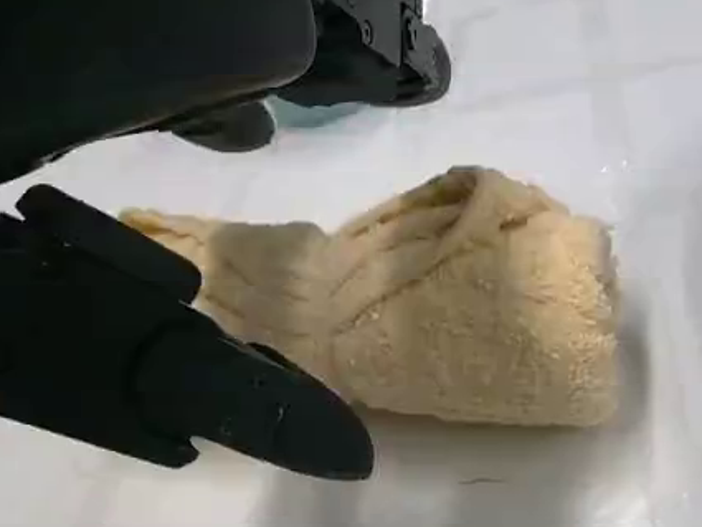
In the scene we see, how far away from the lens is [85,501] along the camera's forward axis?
0.752 ft

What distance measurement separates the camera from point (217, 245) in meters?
0.196

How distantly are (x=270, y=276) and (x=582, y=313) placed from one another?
0.084 meters

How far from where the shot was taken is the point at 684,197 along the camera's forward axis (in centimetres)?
22.3

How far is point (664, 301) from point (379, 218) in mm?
91

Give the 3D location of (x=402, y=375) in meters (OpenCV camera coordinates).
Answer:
(0.013, 0.028, 0.166)

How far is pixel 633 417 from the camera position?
17.6 centimetres

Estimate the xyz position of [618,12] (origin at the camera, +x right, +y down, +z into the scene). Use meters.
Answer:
(0.134, -0.126, 0.323)

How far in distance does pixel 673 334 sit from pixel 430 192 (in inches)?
3.22

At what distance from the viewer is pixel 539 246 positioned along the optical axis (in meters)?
0.161

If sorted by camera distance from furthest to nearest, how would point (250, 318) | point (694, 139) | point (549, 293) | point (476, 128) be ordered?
point (476, 128)
point (694, 139)
point (250, 318)
point (549, 293)

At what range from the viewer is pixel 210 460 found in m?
0.221

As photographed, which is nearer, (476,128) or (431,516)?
(431,516)

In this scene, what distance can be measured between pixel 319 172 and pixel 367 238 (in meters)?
0.150

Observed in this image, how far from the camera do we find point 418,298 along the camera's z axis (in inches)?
6.48

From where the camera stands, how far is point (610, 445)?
0.569 ft

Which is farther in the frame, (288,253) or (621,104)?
(621,104)

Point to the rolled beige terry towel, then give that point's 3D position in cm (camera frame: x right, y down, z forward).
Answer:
(450, 308), at (2.4, 1.1, 16.2)
